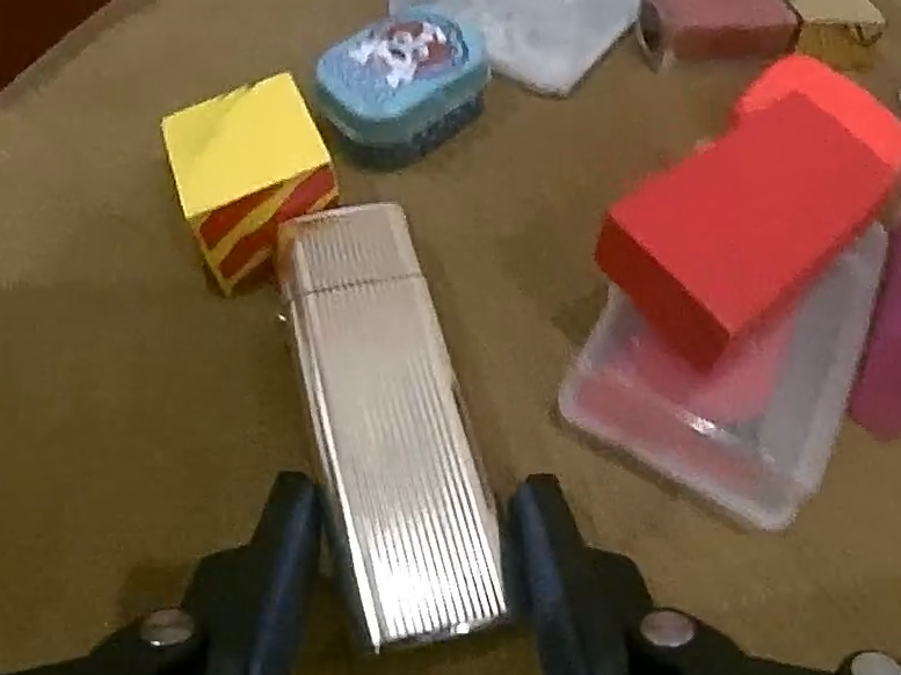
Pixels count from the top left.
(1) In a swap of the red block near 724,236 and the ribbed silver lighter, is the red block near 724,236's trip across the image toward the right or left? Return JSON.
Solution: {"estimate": "left"}
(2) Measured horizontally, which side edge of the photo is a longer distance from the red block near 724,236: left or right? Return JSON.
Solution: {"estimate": "left"}
